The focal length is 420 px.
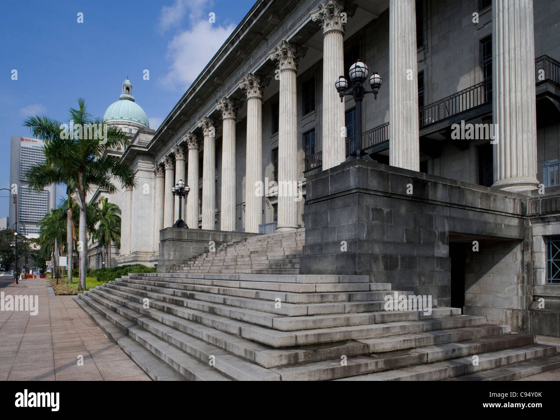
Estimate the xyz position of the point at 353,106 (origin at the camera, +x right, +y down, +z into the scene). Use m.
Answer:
(4.43, -6.27, 25.39)

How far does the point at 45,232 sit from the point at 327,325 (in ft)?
240

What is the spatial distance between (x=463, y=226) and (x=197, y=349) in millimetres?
7602

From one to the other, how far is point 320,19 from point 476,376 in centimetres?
1890

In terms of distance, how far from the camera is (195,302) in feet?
32.9

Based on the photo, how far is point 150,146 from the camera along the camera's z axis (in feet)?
154

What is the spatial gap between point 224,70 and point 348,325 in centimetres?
2720

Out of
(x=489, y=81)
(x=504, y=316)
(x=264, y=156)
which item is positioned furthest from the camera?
(x=264, y=156)

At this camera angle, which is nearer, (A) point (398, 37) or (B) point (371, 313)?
(B) point (371, 313)

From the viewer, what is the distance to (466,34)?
19469 mm

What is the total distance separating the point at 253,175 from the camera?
27.0 metres

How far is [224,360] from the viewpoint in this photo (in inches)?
232

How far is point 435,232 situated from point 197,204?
29.4 metres

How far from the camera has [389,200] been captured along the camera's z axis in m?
9.74

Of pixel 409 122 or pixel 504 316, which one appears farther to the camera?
pixel 409 122

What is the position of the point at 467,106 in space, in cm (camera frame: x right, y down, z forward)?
(846, -467, 1900)

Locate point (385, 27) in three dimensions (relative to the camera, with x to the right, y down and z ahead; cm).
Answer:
(595, -1024, 2366)

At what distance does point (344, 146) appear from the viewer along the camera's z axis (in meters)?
19.7

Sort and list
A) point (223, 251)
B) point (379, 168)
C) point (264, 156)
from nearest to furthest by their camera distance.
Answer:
point (379, 168) < point (223, 251) < point (264, 156)

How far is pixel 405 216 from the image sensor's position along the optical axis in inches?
391

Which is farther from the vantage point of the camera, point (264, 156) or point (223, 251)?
point (264, 156)

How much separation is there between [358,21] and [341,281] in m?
20.1

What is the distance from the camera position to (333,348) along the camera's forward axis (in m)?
5.98
